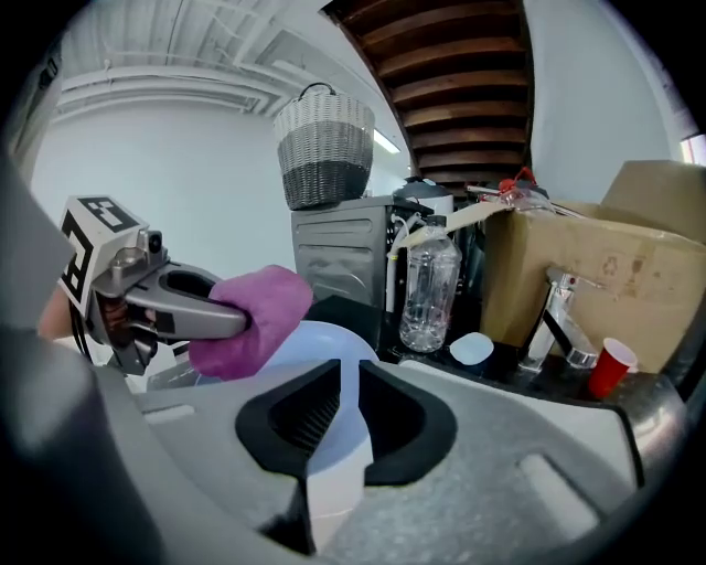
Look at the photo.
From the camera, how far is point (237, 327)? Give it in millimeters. Approx. 123 millimeters
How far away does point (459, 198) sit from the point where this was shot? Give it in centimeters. Approx. 175.7 centimeters
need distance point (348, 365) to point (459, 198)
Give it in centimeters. Approx. 234.0 centimeters
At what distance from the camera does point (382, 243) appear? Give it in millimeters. Approx. 506 millimeters
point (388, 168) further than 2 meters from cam Yes
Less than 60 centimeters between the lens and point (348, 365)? Yes
